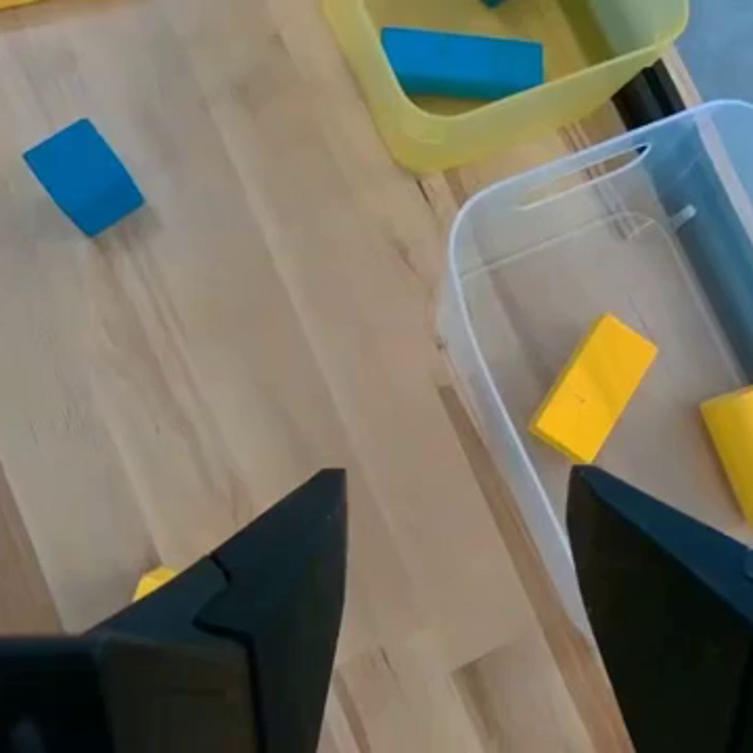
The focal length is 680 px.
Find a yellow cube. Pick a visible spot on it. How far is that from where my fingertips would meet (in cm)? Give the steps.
Where the fingertips would meet: at (469, 493), depth ≈ 10.9 cm
Yellow cube: at (601, 377), depth ≈ 29.5 cm
Ahead = object depth - fingertip depth = 29.5 - 10.9 = 18.6 cm
Right of the fingertips ≈ 7.5 cm
Down from the fingertips ≈ -1.9 cm
Distance = √(ahead² + right² + down²) = √(18.6² + 7.5² + (-1.9)²) = 20.1 cm
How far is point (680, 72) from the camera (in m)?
0.345
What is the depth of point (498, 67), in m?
0.316
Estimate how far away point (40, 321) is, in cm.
28.7
